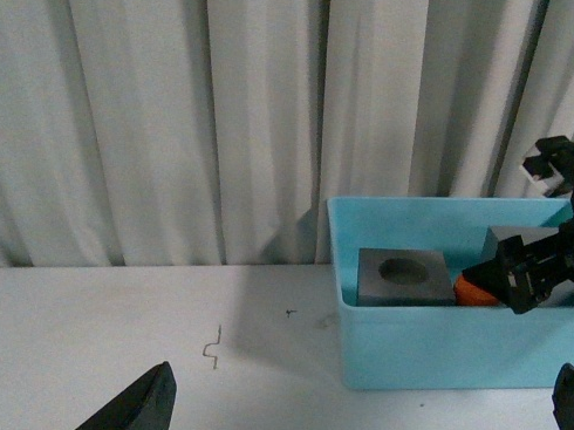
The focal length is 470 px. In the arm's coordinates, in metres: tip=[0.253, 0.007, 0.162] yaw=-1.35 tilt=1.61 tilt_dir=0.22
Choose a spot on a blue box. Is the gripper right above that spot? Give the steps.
Blue box: pixel (395, 346)
Where the gripper would land: below the picture
Offset right in the picture ≈ 0.072 m
Offset up in the picture ≈ 0.250 m
Picture right, in the arm's axes = (cos(yaw), sin(yaw)) = (cos(-1.35), sin(-1.35)) = (0.219, -0.976)
Picture up, in the arm's axes = (-sin(yaw), cos(yaw)) = (0.976, 0.219)
Move = offset right × picture right + offset up × picture up = 0.072 × (0.219, -0.976) + 0.250 × (0.976, 0.219) = (0.260, -0.016) m
Target = tip + move = (0.253, 0.007) + (0.260, -0.016) = (0.513, -0.009) m
Distance to move = √(0.260² + (-0.016)²) = 0.260 m
Lined up (within 0.02 m)? 0.260 ≥ 0.02, so no
